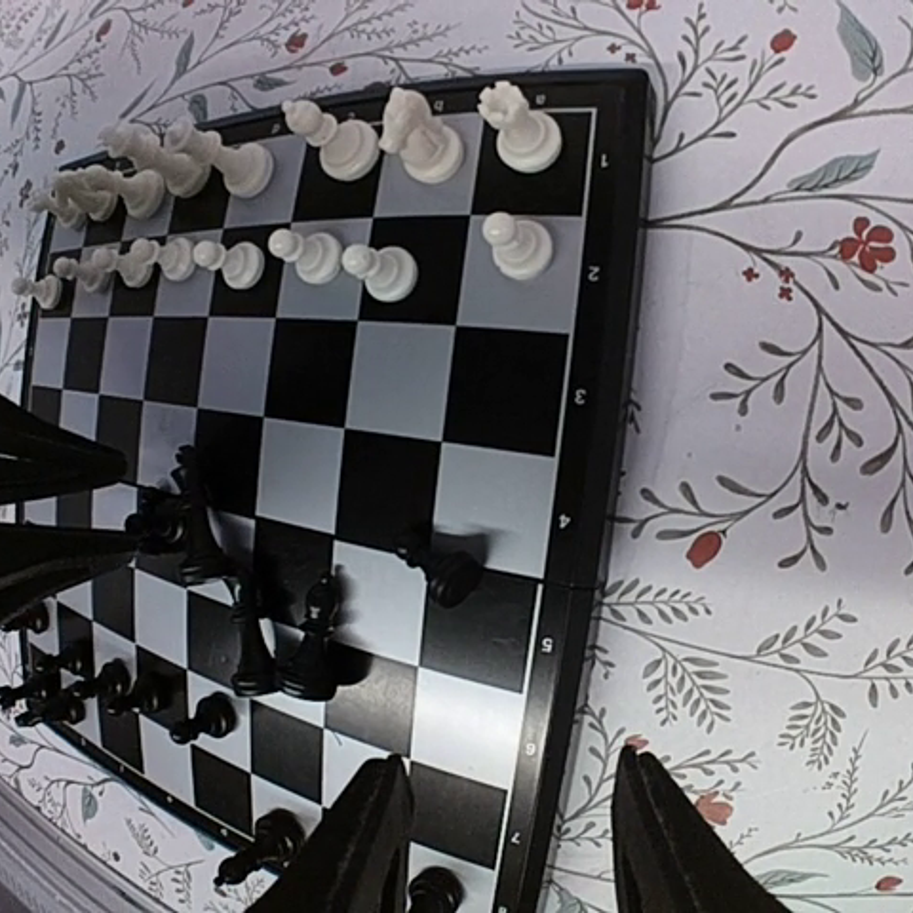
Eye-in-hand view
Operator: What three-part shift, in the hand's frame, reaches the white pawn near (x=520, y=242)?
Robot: Right: 0.4 cm, up: 6.8 cm and forward: 9.8 cm
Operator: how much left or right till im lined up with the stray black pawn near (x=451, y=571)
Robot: Left: 1.3 cm
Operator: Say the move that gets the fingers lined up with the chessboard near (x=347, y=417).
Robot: Left: 4.5 cm and up: 1.8 cm
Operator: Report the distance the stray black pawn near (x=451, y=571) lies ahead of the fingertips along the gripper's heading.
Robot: 6.9 cm
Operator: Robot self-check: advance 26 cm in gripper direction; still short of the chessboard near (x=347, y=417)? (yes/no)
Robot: No
